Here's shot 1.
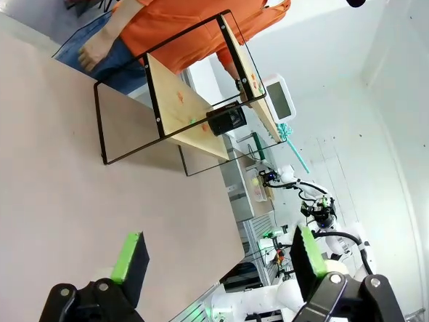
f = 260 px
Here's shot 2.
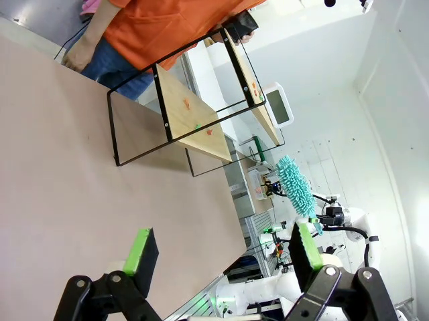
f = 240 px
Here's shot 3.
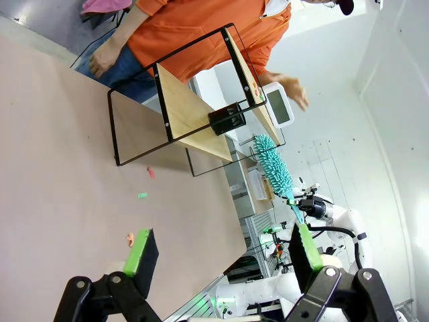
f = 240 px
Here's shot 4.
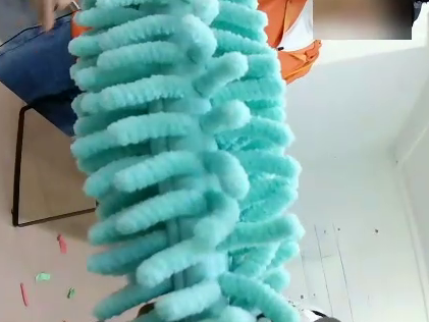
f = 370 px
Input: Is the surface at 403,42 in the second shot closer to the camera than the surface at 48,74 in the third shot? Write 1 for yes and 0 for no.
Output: 0
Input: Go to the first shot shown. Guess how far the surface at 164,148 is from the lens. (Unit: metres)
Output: 0.817
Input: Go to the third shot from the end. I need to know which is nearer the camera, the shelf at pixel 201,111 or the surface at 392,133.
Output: shelf at pixel 201,111
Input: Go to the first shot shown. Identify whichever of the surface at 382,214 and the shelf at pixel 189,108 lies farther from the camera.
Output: surface at 382,214
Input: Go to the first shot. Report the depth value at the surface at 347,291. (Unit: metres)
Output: 0.088
